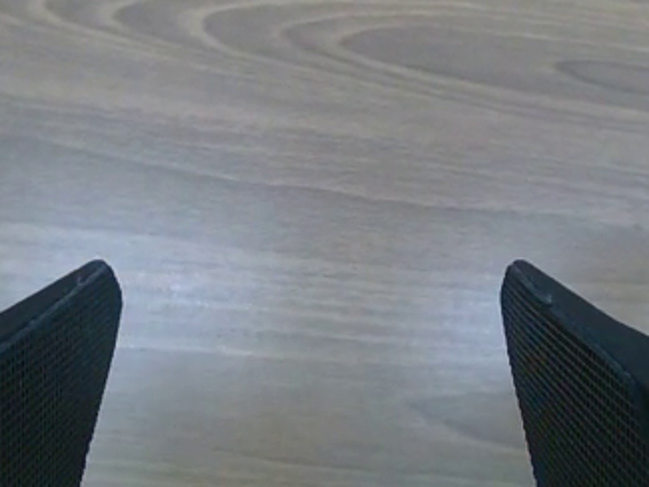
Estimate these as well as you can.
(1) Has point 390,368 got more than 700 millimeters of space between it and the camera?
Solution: no
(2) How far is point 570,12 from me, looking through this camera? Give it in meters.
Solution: It's about 0.339 meters away.
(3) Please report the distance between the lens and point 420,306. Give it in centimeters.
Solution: It's roughly 31.0 centimeters from the lens.
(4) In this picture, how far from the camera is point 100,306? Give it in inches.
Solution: Point 100,306 sits about 5.6 inches away.
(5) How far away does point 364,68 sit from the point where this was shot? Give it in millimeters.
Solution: About 323 millimeters from the camera.
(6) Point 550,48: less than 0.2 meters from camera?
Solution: no
